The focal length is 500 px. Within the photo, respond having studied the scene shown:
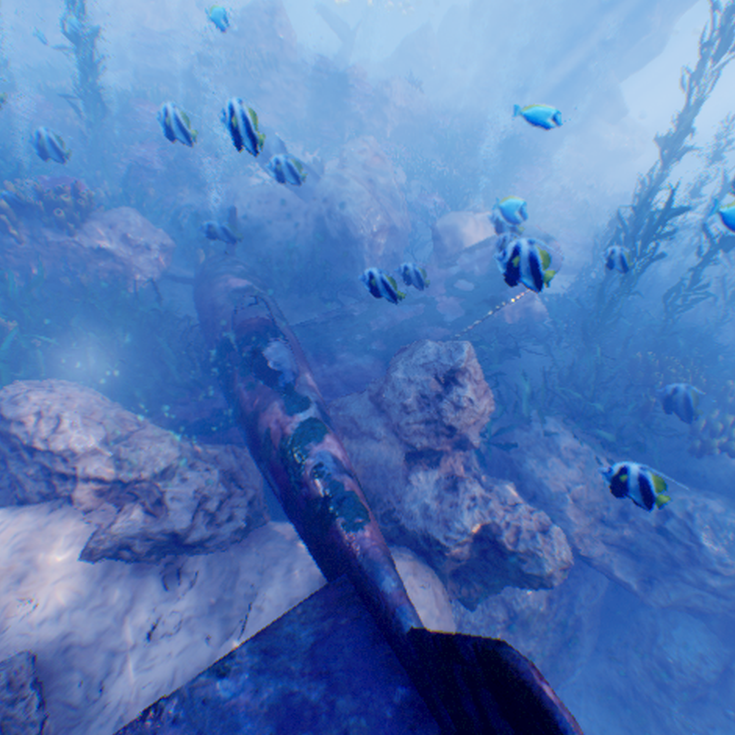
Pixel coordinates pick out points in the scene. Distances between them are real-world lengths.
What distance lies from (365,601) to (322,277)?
8628mm

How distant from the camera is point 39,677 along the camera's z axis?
453 cm

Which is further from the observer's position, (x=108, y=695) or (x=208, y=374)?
(x=208, y=374)

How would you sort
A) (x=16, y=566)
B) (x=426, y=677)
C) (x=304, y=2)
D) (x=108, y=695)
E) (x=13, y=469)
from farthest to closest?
1. (x=304, y=2)
2. (x=13, y=469)
3. (x=16, y=566)
4. (x=108, y=695)
5. (x=426, y=677)

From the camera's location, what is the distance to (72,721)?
4.55 m

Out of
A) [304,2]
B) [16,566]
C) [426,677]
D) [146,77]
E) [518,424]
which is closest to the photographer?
[426,677]

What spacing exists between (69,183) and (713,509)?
45.1 ft

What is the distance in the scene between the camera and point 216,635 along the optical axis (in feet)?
17.1

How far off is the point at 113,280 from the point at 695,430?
11340mm

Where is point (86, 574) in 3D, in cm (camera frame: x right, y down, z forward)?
(-280, 207, 542)

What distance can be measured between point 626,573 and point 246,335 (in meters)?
7.50

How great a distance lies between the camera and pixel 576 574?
9.15 metres

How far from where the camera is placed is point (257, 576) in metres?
5.70

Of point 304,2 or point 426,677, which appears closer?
point 426,677

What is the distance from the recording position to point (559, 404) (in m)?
9.53

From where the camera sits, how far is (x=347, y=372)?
28.4 ft

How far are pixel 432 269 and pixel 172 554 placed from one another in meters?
7.14

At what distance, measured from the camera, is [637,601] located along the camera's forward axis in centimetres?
958

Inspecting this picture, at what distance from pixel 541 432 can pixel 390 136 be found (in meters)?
15.3

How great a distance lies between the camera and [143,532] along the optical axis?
222 inches

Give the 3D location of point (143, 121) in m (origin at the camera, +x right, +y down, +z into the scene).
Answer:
(-6.77, -7.56, 15.57)

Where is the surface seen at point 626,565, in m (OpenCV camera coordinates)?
(4.49, 3.39, 8.44)

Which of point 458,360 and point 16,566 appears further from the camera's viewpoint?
point 458,360
